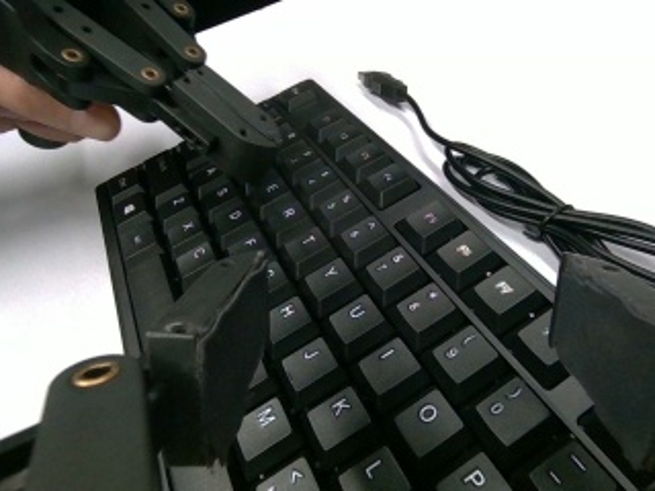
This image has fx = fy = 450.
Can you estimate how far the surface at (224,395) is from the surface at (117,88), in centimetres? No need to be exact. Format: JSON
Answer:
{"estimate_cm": 13}
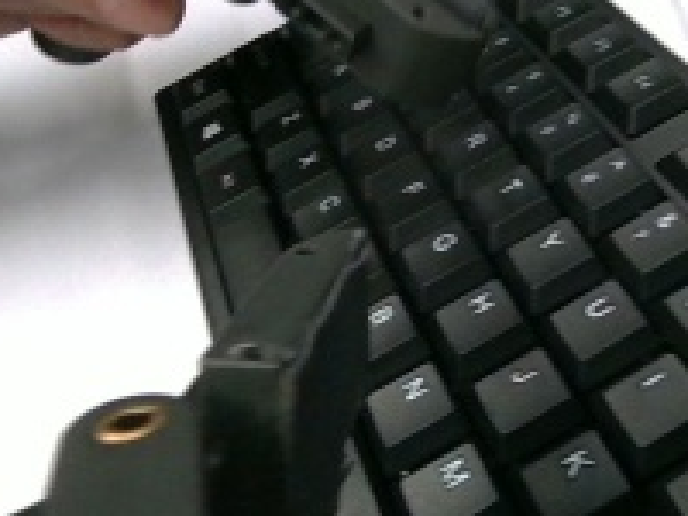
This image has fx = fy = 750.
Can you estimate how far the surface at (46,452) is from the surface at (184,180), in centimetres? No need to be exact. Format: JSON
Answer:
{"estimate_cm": 8}
